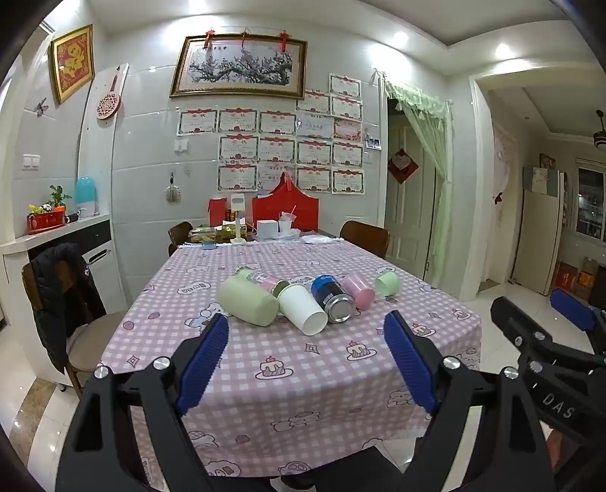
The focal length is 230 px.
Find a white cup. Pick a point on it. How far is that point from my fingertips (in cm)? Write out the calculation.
Where the fingertips would meet: pixel (304, 314), depth: about 13.1 cm
White cup: pixel (299, 306), depth: about 40.9 cm
Ahead = object depth - fingertip depth = 40.9 - 13.1 = 27.8 cm
Right of the fingertips: about -0.9 cm
Down from the fingertips: about 6.0 cm
Straight-line distance = sqrt(ahead^2 + right^2 + down^2) = sqrt(27.8^2 + (-0.9)^2 + 6.0^2) = 28.5 cm
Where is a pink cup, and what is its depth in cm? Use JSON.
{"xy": [354, 284], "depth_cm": 51.2}
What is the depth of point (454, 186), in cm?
202.0
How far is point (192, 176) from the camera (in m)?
1.377
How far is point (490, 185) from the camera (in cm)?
174.9
